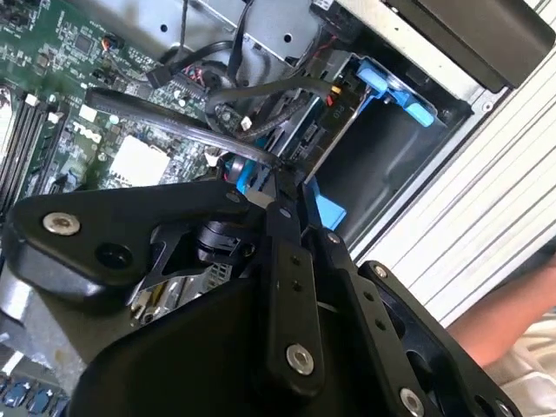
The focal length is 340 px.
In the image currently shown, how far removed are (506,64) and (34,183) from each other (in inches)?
14.91

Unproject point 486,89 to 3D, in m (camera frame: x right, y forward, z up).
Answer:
(0.102, 0.166, 0.058)

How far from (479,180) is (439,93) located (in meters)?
0.24

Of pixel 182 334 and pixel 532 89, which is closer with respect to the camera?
pixel 182 334

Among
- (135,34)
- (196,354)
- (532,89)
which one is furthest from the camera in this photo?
(532,89)

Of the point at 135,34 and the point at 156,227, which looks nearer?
the point at 156,227

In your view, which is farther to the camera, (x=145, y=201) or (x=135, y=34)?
(x=135, y=34)

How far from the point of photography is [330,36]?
0.715ft

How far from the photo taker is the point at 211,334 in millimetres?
68

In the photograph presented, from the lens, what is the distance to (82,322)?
0.207ft

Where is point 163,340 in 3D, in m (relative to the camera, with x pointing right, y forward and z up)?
(-0.021, 0.062, -0.024)

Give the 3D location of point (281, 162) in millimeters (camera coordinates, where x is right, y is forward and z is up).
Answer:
(2, 158, 21)

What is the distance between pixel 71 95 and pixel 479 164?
1.328ft

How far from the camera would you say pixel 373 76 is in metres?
0.17

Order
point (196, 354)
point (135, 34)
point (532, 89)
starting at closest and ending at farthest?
point (196, 354)
point (135, 34)
point (532, 89)

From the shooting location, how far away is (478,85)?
6.49 inches

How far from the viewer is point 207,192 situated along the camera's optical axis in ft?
0.35

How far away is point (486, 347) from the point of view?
1.729ft

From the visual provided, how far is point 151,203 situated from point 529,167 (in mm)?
413

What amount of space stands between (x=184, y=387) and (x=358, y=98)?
16.4cm

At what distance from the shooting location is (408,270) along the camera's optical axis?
0.42 meters

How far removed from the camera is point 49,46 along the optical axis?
0.29 m

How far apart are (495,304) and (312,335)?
60.8 cm
